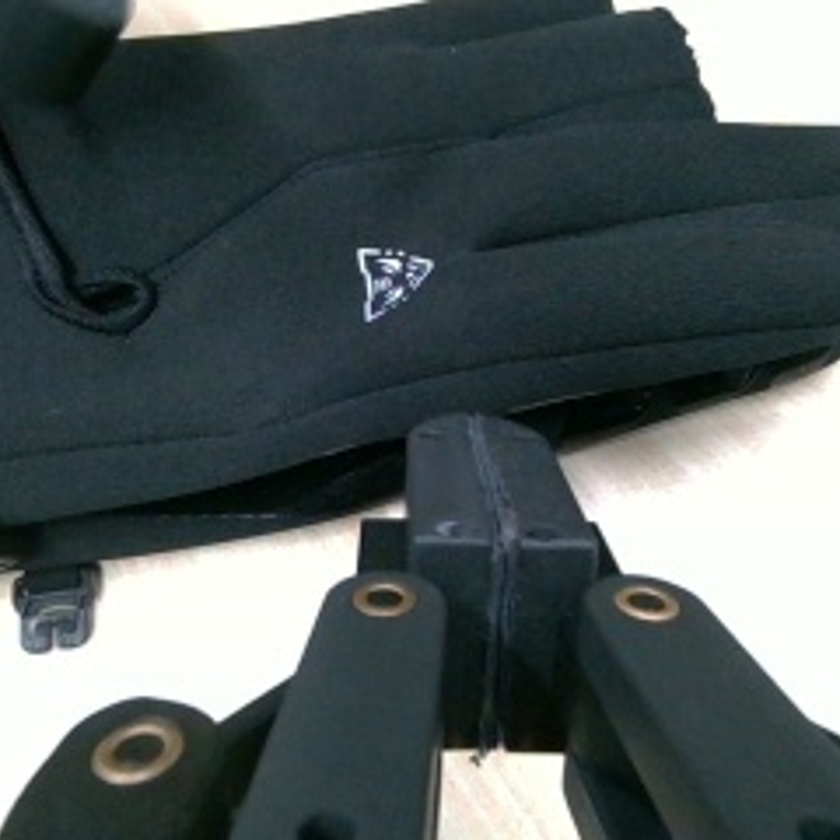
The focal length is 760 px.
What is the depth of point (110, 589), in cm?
13.3
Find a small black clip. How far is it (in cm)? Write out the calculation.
Position in the image: (57, 593)
Edges: (55, 568), (63, 648)
Span in pixels = √((63 - 55)² + (648 - 568)²) = 80 px
True span ≈ 1.4 cm
Depth = focal length · true span / span in pixels = 760 · 1.4 / 80 = 13.3 cm
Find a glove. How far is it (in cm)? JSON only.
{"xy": [120, 372], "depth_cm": 13.4}
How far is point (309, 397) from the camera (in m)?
0.128
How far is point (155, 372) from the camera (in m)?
0.133
